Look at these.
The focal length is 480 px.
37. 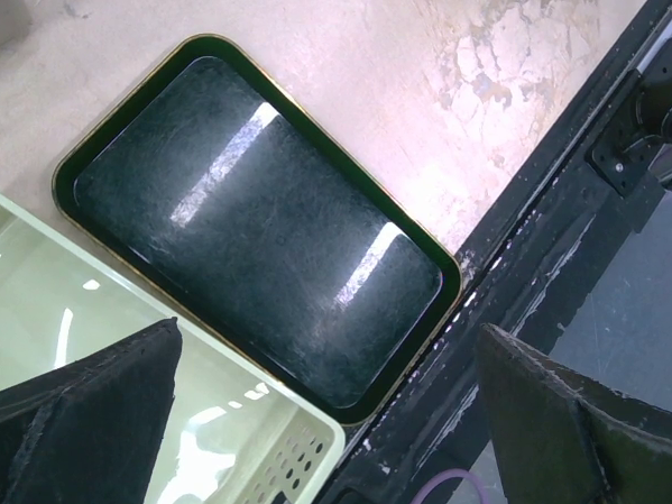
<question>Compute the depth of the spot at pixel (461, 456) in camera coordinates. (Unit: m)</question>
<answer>0.461 meters</answer>
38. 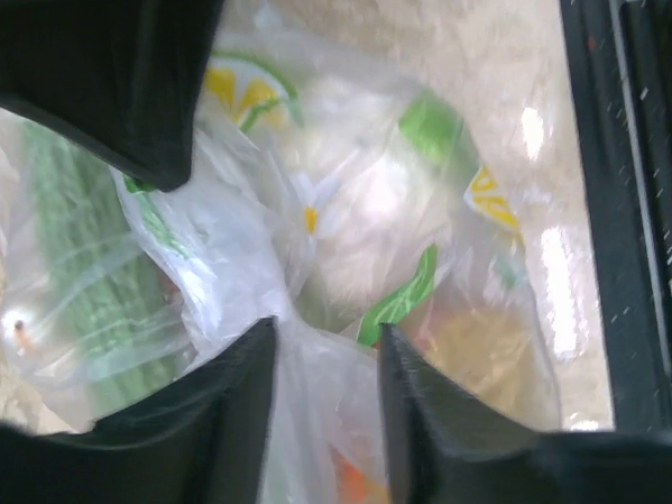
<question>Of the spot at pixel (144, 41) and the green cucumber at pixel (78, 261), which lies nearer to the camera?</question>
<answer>The spot at pixel (144, 41)</answer>
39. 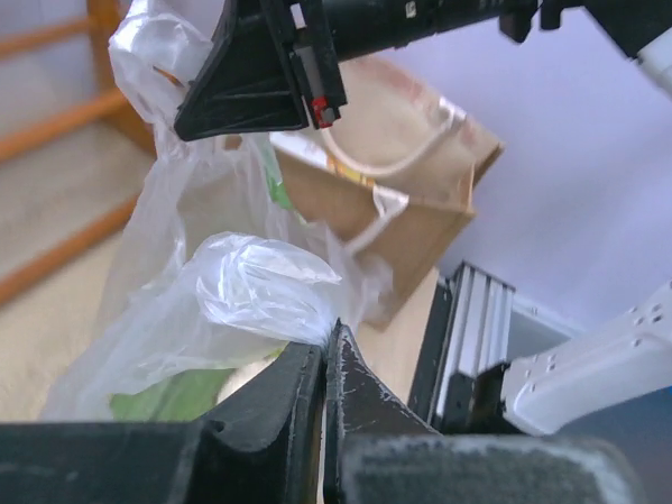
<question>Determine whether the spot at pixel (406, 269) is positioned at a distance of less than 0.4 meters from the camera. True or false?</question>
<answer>False</answer>
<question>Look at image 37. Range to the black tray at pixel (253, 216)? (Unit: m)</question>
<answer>0.405 meters</answer>
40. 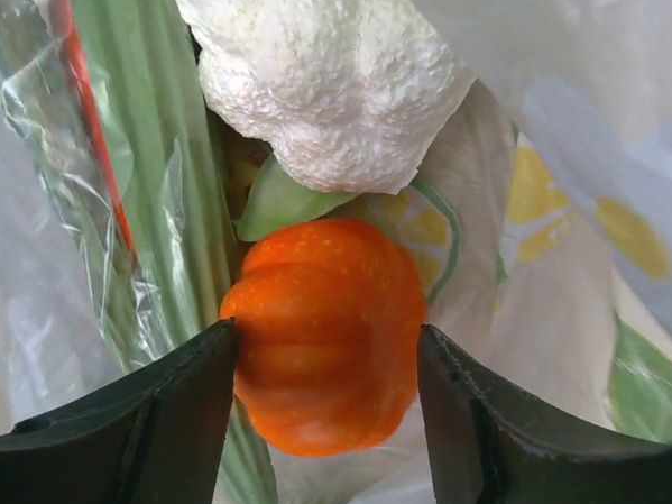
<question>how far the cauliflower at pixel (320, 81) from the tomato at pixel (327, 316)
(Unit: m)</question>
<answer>0.065 meters</answer>
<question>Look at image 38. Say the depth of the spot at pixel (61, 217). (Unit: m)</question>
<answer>0.217 meters</answer>
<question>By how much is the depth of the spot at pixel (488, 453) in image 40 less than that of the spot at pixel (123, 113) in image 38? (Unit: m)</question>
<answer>0.062 meters</answer>
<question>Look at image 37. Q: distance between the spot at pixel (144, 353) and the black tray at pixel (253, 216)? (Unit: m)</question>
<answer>0.290 meters</answer>
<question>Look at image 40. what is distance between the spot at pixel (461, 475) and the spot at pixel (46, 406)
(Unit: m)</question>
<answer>0.328 meters</answer>
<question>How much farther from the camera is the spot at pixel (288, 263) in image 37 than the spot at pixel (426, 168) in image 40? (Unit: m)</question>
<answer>0.225 meters</answer>
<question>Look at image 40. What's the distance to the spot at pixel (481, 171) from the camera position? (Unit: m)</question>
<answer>0.182 meters</answer>
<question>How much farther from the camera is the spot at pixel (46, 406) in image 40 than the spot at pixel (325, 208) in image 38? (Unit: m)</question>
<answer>0.103 meters</answer>
